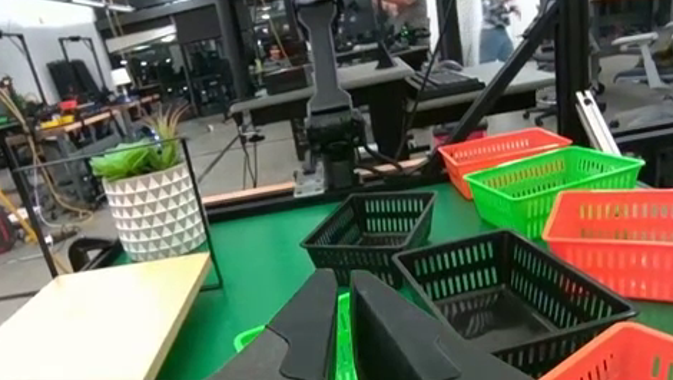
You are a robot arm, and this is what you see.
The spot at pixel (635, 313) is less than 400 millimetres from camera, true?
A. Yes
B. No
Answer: A. Yes
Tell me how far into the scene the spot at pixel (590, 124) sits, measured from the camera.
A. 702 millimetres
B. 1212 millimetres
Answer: A. 702 millimetres
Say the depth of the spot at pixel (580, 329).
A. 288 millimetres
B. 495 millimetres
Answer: A. 288 millimetres
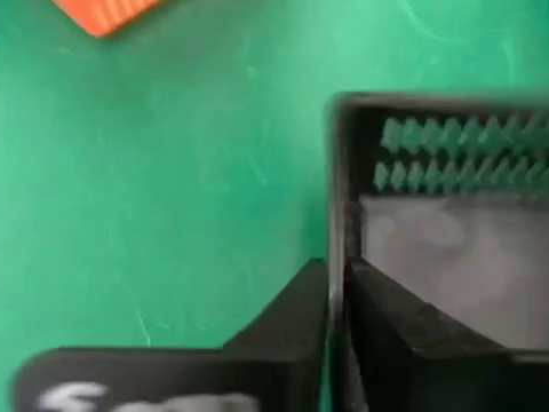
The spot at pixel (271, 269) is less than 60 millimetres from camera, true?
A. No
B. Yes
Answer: A. No
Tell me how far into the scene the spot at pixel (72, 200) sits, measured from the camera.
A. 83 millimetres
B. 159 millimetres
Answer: B. 159 millimetres
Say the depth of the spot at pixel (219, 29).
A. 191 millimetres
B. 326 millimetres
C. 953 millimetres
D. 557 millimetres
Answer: A. 191 millimetres
